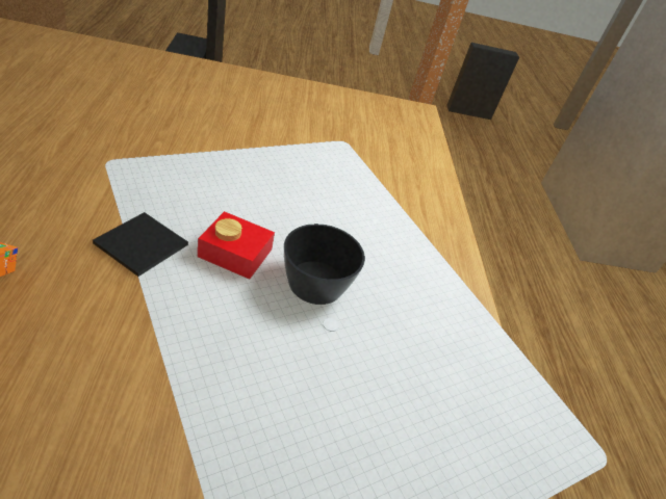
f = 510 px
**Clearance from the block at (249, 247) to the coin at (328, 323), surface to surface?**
11.6 cm

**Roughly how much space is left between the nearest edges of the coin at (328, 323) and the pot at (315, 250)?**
2.3 cm

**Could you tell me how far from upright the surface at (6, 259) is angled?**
0°

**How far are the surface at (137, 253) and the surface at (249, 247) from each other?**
14.5 cm

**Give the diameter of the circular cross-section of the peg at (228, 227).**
3.5 cm

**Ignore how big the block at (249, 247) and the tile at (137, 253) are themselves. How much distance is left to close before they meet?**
2.2 cm

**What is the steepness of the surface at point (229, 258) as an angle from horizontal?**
89°

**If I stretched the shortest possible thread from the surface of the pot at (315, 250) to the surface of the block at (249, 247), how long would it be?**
3.1 cm

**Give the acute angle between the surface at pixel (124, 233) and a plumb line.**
90°

